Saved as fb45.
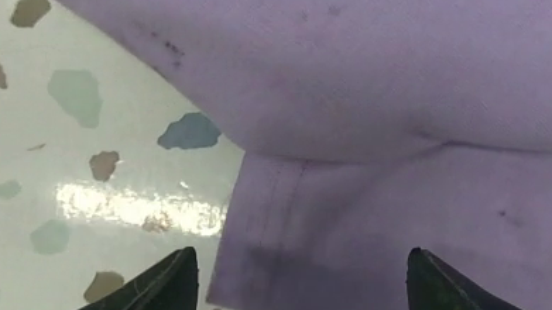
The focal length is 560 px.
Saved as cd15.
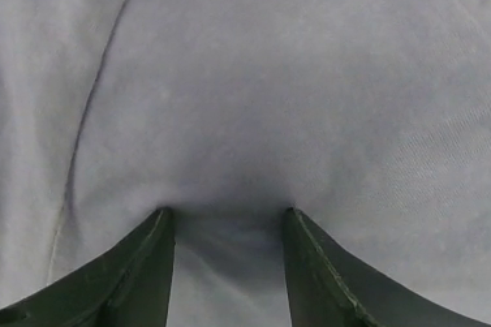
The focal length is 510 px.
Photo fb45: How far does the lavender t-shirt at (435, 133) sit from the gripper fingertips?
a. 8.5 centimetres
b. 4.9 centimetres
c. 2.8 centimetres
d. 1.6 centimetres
b
